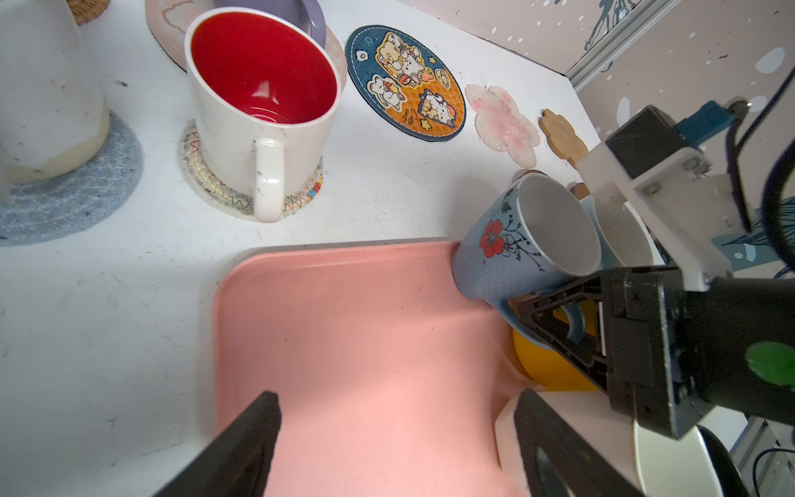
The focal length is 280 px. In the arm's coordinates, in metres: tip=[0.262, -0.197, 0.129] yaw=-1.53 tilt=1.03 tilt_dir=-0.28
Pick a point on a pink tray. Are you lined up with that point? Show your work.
Pink tray: pixel (387, 361)
Going straight down, the gripper lands at: (316, 400)
Gap right in the image ~ 0.052 m
Gap up in the image ~ 0.025 m
Image right, in the arm's axes = (cos(yaw), sin(yaw)) = (cos(-1.53), sin(-1.53)) = (0.041, -0.999)
Image up, in the arm's axes = (-sin(yaw), cos(yaw)) = (0.999, 0.041)
Move = gap right * image right + gap up * image up = 0.052 * (0.041, -0.999) + 0.025 * (0.999, 0.041) = (0.027, -0.051) m
Goal = tip + move = (0.262, -0.197) + (0.027, -0.051) = (0.289, -0.248) m
Distance to move = sqrt(0.027**2 + (-0.051)**2) = 0.058 m
Lined up (within 0.02 m)? 0.058 >= 0.02, so no
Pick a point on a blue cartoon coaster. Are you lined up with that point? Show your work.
Blue cartoon coaster: pixel (404, 81)
Going straight down, the gripper lands at: (316, 400)
Gap right in the image ~ 0.069 m
Gap up in the image ~ 0.342 m
Image right, in the arm's axes = (cos(yaw), sin(yaw)) = (cos(-1.53), sin(-1.53)) = (0.041, -0.999)
Image up, in the arm's axes = (-sin(yaw), cos(yaw)) = (0.999, 0.041)
Move = gap right * image right + gap up * image up = 0.069 * (0.041, -0.999) + 0.342 * (0.999, 0.041) = (0.344, -0.055) m
Goal = tip + move = (0.262, -0.197) + (0.344, -0.055) = (0.606, -0.252) m
Distance to move = sqrt(0.344**2 + (-0.055)**2) = 0.348 m
Lined up (within 0.02 m)? 0.348 >= 0.02, so no
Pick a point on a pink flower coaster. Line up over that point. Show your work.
Pink flower coaster: pixel (506, 130)
Going straight down, the gripper lands at: (316, 400)
Gap right in the image ~ 0.250 m
Gap up in the image ~ 0.349 m
Image right, in the arm's axes = (cos(yaw), sin(yaw)) = (cos(-1.53), sin(-1.53)) = (0.041, -0.999)
Image up, in the arm's axes = (-sin(yaw), cos(yaw)) = (0.999, 0.041)
Move = gap right * image right + gap up * image up = 0.250 * (0.041, -0.999) + 0.349 * (0.999, 0.041) = (0.359, -0.235) m
Goal = tip + move = (0.262, -0.197) + (0.359, -0.235) = (0.621, -0.432) m
Distance to move = sqrt(0.359**2 + (-0.235)**2) = 0.429 m
Lined up already (within 0.02 m)? 0.429 >= 0.02, so no
